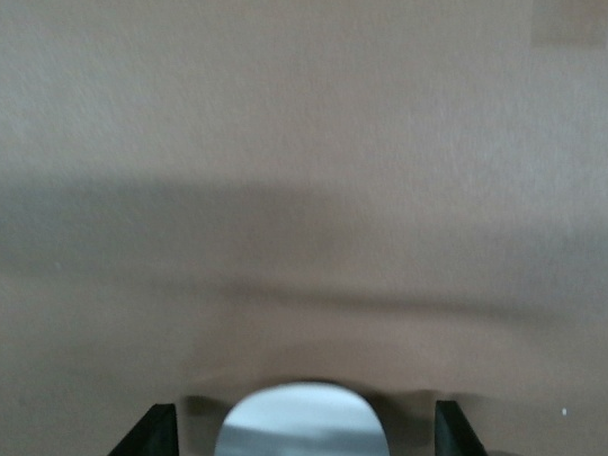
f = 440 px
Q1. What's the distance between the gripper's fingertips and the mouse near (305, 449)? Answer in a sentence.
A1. The distance separating the mouse near (305, 449) from the fingertips is 19 millimetres.

